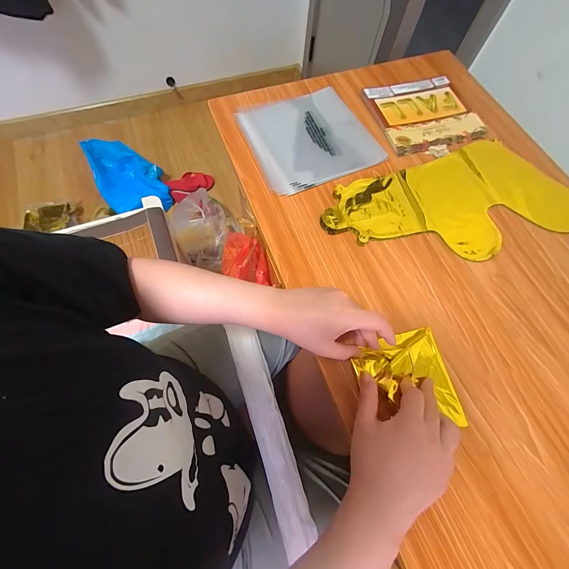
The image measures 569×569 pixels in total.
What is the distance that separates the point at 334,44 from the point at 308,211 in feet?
4.77

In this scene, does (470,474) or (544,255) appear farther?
(544,255)

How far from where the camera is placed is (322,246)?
16.73 inches

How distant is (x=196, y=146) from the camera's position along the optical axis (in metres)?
1.48

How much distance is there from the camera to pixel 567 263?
431 mm

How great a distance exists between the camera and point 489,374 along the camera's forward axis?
36.4cm

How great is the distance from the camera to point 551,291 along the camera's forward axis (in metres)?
0.41

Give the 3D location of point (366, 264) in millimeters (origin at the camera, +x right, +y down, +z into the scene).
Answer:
(124, -30, 422)

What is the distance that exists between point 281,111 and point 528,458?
62.3 centimetres

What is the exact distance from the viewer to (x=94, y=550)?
324mm

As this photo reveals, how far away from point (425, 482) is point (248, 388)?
343mm

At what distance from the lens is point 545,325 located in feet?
1.27

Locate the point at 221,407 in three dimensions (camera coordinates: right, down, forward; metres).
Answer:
(-0.100, 0.196, 0.445)

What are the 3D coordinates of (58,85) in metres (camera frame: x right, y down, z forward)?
(-0.990, -0.875, 1.231)

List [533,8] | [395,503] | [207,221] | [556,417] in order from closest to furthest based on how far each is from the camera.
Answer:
[395,503], [556,417], [533,8], [207,221]

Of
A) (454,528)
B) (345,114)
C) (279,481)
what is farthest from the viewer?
(345,114)

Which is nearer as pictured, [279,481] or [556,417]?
[556,417]

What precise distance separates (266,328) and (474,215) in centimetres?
38.6

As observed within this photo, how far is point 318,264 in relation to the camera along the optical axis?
418mm

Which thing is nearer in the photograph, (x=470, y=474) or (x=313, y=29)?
(x=470, y=474)

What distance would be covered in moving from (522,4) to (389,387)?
0.91 m

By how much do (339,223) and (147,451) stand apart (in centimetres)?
36.4

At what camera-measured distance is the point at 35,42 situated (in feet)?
3.35
